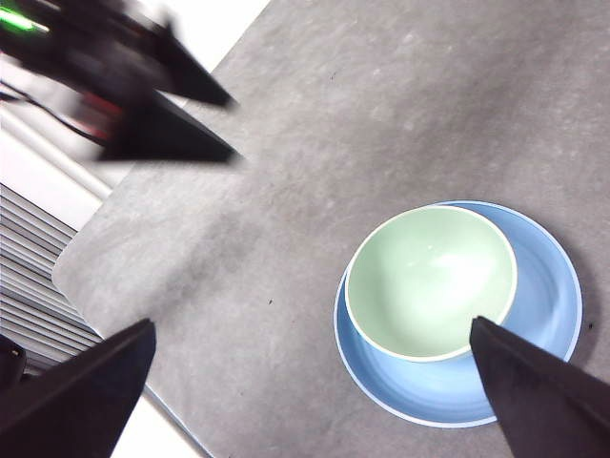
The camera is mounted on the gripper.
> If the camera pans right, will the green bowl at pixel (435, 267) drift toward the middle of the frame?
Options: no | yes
yes
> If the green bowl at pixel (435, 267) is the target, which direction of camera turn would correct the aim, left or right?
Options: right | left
right
